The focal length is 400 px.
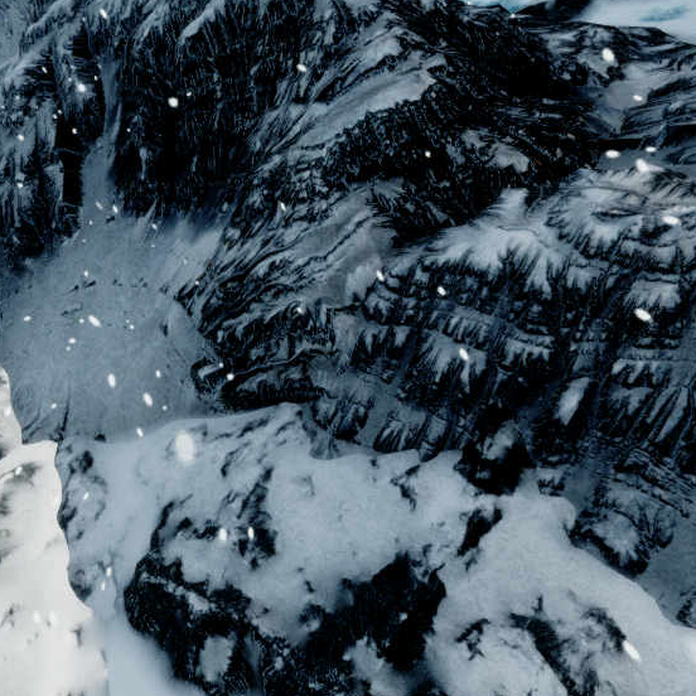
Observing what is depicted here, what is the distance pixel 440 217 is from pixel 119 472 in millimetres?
4710

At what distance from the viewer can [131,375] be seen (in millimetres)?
5186

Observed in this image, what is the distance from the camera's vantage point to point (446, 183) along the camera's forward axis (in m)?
4.26

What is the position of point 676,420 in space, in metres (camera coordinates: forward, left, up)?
(2.75, -2.15, -0.48)

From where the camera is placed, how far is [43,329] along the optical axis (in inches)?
242

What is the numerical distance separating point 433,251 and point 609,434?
1.98 metres

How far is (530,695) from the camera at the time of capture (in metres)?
2.45

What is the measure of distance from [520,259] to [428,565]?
96.5 inches

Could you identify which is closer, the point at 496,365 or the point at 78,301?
the point at 496,365

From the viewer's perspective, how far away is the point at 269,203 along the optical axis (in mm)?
4652

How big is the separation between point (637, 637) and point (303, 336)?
3.46 metres

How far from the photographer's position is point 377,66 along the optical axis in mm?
4408

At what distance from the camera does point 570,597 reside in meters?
2.81

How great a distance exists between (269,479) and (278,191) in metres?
3.14

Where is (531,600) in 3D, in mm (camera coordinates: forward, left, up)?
(2808, -1274, -1772)

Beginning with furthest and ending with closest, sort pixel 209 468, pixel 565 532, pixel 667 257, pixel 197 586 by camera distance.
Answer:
pixel 209 468 > pixel 197 586 > pixel 565 532 > pixel 667 257

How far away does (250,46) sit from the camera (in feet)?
16.9

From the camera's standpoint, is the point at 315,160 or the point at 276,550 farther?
the point at 315,160

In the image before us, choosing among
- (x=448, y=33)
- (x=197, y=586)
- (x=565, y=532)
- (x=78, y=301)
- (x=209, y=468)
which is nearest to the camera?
(x=565, y=532)

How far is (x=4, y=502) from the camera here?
14.8 feet

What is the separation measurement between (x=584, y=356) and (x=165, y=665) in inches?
170

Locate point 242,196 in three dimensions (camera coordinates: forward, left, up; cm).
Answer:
(498, 131, 185)
